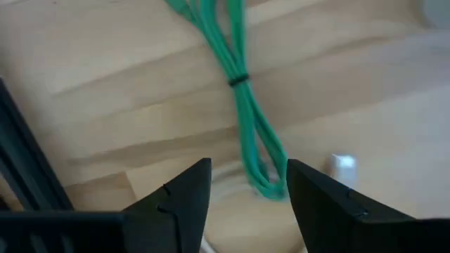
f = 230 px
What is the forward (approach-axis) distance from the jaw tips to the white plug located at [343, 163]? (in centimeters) 7.5 cm from the fingertips.
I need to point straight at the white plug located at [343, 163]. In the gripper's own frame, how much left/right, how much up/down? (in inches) To center the white plug located at [343, 163] on the tool axis, the gripper moves 3.5 in right and 1.5 in down.
